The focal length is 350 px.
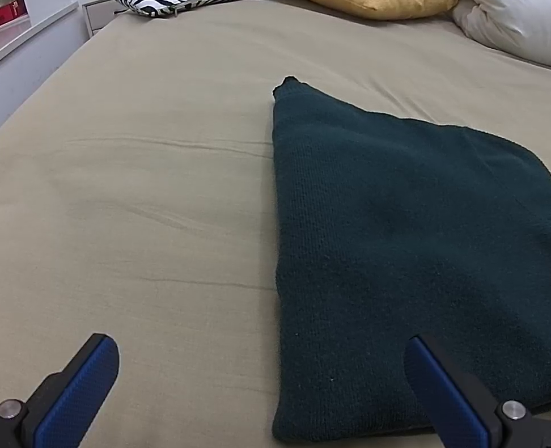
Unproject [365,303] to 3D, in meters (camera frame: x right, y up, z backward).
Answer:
(0.045, -0.039, -0.164)

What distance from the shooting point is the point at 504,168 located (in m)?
0.245

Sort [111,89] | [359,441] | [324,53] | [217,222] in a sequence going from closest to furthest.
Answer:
1. [359,441]
2. [217,222]
3. [111,89]
4. [324,53]

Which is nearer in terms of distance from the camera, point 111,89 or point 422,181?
point 422,181

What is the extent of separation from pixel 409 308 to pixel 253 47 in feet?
1.261

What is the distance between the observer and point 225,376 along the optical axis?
144 millimetres

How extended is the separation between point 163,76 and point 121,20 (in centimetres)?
42.0

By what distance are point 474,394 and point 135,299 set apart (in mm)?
158

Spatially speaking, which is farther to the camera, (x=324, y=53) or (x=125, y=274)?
(x=324, y=53)

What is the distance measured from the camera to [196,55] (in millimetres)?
403

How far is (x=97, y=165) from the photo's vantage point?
9.77 inches

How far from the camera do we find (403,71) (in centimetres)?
38.3

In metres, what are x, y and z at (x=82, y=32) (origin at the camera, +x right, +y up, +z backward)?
(-0.950, 0.975, -1.359)

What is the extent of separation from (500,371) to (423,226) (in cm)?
9.8

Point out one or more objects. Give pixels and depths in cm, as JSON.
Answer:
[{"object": "dark green garment", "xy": [424, 249], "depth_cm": 18.8}, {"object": "bed", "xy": [88, 203], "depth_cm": 21.9}]

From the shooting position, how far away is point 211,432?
126mm

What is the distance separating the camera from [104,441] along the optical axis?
11.8cm

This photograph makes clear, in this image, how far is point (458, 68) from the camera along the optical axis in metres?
0.413
